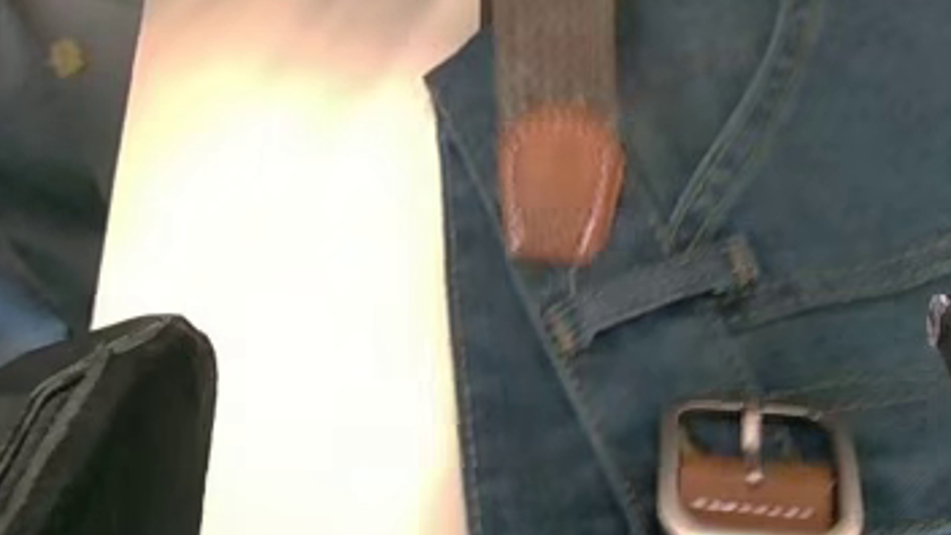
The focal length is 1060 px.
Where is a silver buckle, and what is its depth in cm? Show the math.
Location: (695, 533)
Edges: (661, 474), (860, 488)
Size in pixels = sqrt((860 - 661)**2 + (488 - 474)**2) = 199 px
Real size ~ 4.1 cm
Distance from the camera = focal length * real size / size in pixels = 1060 * 4.1 / 199 = 21.8 cm
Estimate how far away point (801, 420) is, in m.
0.23
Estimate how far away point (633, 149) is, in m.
0.30
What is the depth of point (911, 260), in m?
0.27
